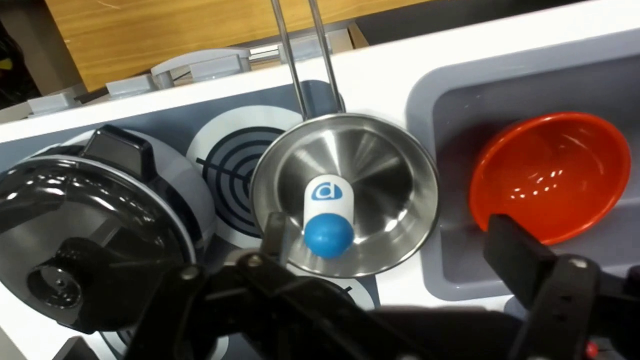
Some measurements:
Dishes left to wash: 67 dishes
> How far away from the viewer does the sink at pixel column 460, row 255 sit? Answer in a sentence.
The sink at pixel column 460, row 255 sits about 311 mm away.
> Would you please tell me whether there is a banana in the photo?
No, there isn't.
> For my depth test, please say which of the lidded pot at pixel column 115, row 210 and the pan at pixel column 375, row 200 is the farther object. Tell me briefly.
It's the pan.
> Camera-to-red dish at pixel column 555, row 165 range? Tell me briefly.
295 mm.
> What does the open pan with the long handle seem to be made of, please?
It seems to be made of shiny metal, such as stainless steel.
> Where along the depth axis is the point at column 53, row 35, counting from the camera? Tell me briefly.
It's about 891 mm away.
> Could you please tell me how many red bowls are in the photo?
There is one red bowl.
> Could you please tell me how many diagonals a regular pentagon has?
A regular pentagon has five diagonals.
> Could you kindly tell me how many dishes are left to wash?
67 dishes
